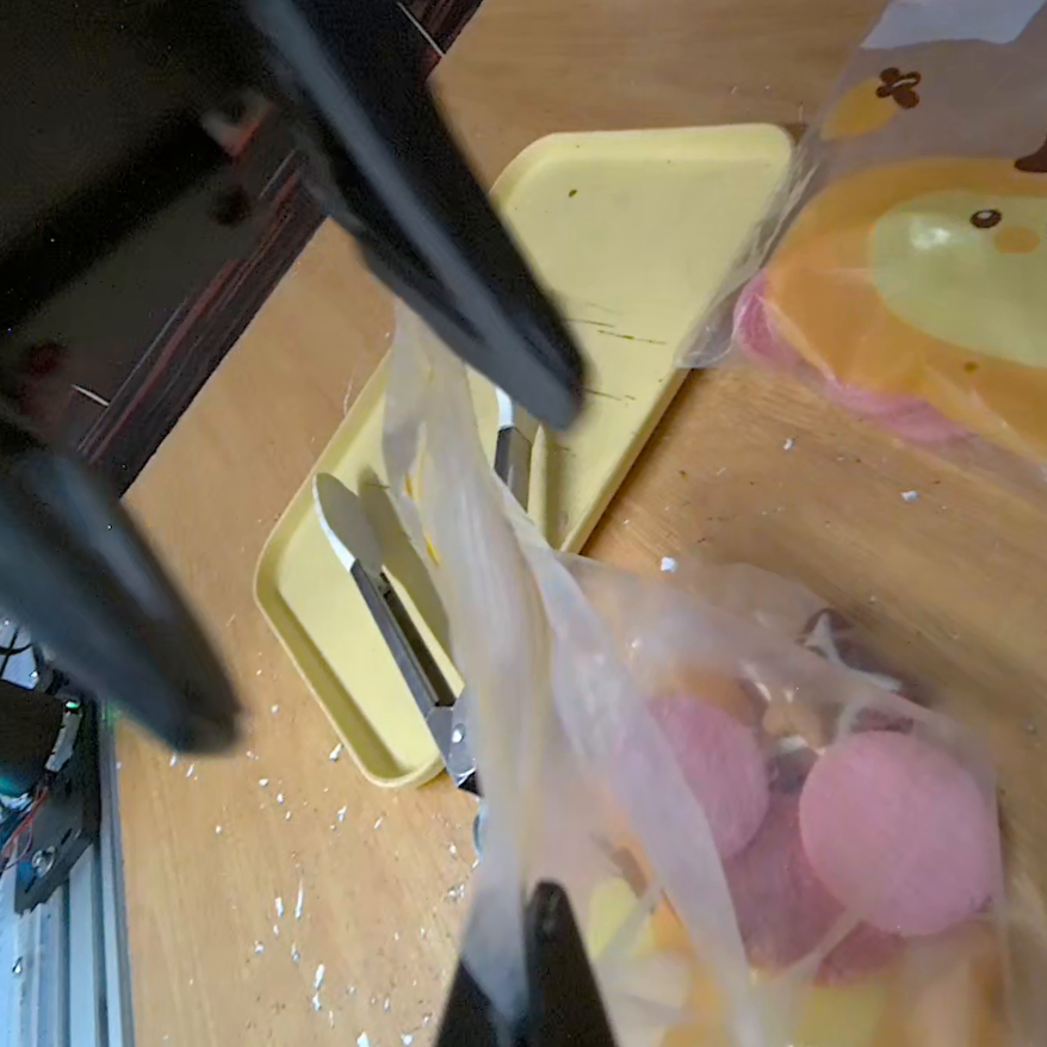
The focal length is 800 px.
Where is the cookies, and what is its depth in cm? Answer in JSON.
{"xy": [892, 841], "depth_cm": 17.6}
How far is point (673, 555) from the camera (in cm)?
28.3
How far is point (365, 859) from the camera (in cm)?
31.7
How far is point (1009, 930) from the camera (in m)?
0.173
